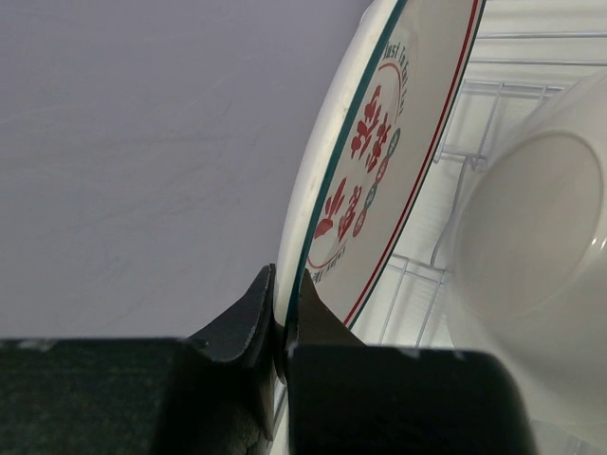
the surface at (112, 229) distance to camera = 23.2 centimeters.
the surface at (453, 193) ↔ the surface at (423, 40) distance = 21.4 centimeters.
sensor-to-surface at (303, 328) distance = 8.4 centimeters.
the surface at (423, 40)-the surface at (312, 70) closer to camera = The surface at (423, 40).
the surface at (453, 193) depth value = 32.8 centimeters.
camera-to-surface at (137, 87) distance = 21.8 centimeters.
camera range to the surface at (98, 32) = 19.4 centimeters.
